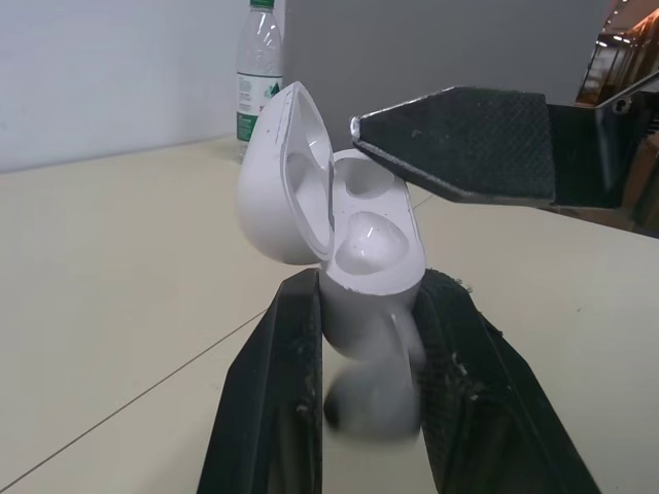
nearest pick (the case located at (344, 232), the spot at pixel (587, 191)) = case located at (344, 232)
point-to-point distance the spot at pixel (447, 120)–the case located at (344, 232) (inches) = 1.5
measured depth of the spot at pixel (447, 120) (inches) = 3.6
distance from camera to the spot at pixel (415, 309) (inches) = 3.1
the spot at pixel (475, 378) z distance from camera (inches) = 2.4
